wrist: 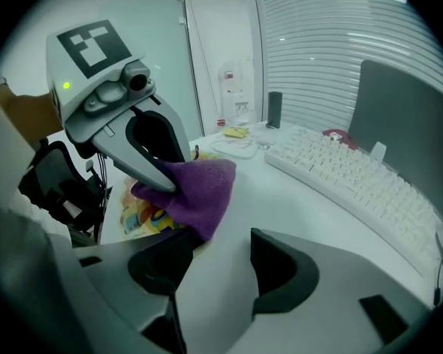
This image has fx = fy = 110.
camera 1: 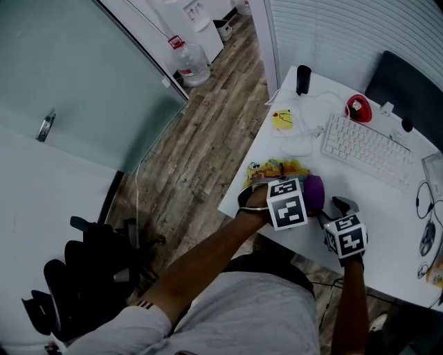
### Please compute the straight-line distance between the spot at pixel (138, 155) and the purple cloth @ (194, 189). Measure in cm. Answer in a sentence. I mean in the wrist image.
The real-world distance between the spot at pixel (138, 155) and the purple cloth @ (194, 189) is approximately 6.4 centimeters.

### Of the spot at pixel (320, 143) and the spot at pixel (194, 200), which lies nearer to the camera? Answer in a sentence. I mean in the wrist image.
Between the spot at pixel (320, 143) and the spot at pixel (194, 200), the one more in the foreground is the spot at pixel (194, 200).

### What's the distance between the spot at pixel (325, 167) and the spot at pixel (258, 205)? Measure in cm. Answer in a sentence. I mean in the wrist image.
The spot at pixel (325, 167) and the spot at pixel (258, 205) are 11.8 centimeters apart.

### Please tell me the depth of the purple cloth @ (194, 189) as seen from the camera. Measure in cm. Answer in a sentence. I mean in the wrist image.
In camera coordinates, the purple cloth @ (194, 189) has a depth of 10.9 centimeters.

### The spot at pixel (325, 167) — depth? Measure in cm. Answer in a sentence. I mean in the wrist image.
Seen from the camera, the spot at pixel (325, 167) lies at a depth of 13.2 centimeters.

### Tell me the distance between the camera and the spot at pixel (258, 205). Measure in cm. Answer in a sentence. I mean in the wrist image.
From where the picture was taken, the spot at pixel (258, 205) is about 13.6 centimeters away.

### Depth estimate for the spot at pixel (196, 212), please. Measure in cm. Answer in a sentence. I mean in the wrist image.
The spot at pixel (196, 212) lies at roughly 10.8 centimeters from the camera.

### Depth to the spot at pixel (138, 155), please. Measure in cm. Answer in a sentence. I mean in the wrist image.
Along the camera's viewing axis, the spot at pixel (138, 155) is 9.2 centimeters out.

